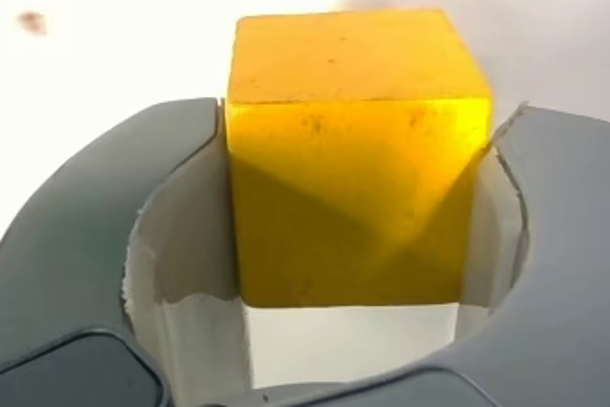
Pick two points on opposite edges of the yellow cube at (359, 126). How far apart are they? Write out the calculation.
True size ≈ 5.1 cm
Opposite edges: (356, 11), (364, 304)
Size in the image = √((364 - 356)² + (304 - 11)²) = 293 px
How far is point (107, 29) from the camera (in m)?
0.20
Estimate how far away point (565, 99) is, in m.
0.20
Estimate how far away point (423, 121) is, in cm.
9.8
